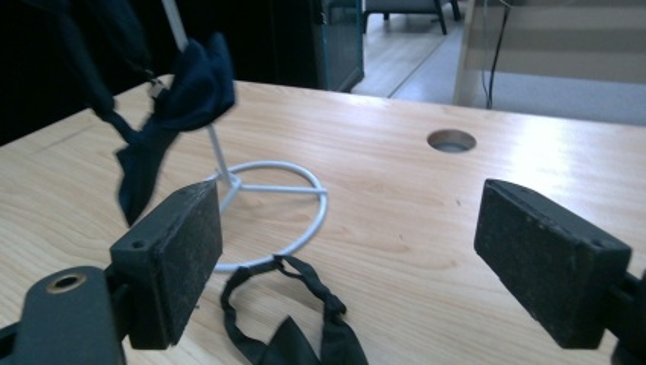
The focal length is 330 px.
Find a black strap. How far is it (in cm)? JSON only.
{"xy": [288, 350], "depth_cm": 17.0}
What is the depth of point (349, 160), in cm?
33.8
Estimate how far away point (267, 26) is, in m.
1.297
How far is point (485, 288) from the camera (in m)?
0.210
